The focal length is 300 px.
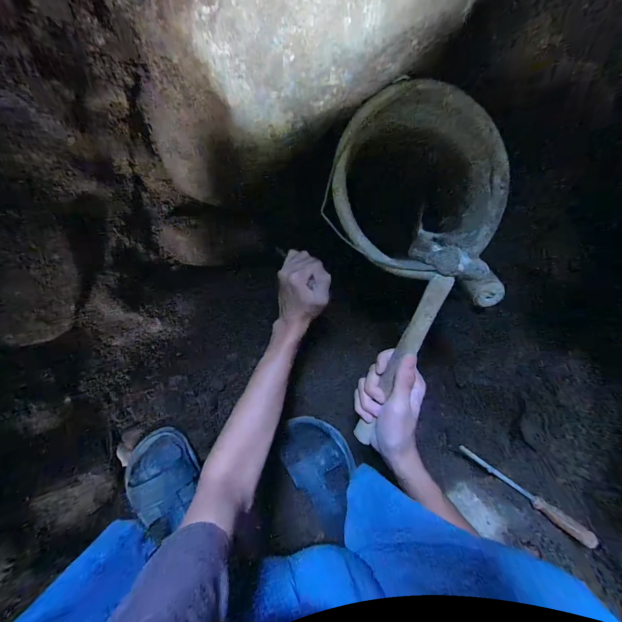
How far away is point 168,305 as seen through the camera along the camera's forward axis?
50.9cm

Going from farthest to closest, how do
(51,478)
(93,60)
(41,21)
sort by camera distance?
(51,478) > (93,60) > (41,21)

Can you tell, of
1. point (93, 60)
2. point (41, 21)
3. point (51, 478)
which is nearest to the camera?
point (41, 21)

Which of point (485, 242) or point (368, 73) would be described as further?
point (485, 242)

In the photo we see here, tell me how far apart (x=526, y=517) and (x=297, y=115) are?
25.17 inches

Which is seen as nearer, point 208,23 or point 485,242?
point 208,23

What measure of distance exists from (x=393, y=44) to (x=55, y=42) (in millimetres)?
362

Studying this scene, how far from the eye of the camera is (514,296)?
0.460 meters

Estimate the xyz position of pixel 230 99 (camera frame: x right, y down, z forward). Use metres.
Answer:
(-0.098, -0.259, 0.366)

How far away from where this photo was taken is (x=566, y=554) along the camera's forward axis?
1.386ft

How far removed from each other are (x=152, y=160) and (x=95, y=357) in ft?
1.034

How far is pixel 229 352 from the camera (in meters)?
0.529

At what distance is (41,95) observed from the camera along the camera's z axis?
335 mm

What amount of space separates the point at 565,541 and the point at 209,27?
2.674ft

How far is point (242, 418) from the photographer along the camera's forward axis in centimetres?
37.7

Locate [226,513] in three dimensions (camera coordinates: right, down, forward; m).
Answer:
(-0.087, 0.208, 0.306)

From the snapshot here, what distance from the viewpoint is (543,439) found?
449 millimetres

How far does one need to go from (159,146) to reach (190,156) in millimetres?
54

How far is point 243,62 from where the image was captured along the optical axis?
334 mm

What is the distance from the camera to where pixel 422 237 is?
0.435 metres

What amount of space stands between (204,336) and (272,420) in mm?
210

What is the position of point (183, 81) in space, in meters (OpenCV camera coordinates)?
(-0.165, -0.298, 0.387)

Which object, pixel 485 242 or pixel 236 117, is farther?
pixel 485 242
